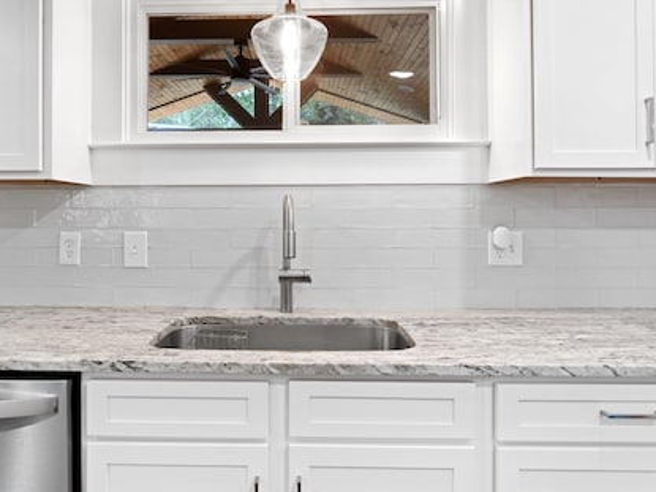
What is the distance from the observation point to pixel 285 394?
154 cm

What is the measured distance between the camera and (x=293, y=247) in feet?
6.94

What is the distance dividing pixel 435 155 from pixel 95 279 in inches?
48.3

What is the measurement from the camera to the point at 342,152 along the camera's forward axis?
227 centimetres

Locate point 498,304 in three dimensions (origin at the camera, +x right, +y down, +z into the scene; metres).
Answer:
(0.57, 0.19, 2.31)

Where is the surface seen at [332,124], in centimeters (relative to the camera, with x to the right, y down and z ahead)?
(2, -42, 231)

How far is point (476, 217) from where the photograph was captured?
90.6 inches

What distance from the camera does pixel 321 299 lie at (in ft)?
7.56

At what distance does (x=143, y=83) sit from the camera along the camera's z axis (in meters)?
2.29

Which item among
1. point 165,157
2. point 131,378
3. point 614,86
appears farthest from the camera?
point 165,157

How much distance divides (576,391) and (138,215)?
1.47 meters

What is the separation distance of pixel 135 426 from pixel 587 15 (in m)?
1.61

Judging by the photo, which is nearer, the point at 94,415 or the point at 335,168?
the point at 94,415

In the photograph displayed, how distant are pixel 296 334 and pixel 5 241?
105cm

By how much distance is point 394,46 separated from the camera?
2327mm

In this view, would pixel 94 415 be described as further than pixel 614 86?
No

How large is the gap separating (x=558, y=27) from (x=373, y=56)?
25.6 inches

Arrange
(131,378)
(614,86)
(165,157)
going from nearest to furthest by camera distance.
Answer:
(131,378)
(614,86)
(165,157)

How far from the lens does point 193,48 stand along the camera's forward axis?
7.58 ft

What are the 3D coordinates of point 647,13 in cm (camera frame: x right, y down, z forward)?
(89, -65, 190)

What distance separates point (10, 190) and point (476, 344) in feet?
5.29

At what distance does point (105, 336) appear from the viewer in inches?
69.5

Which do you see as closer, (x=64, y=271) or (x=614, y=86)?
(x=614, y=86)
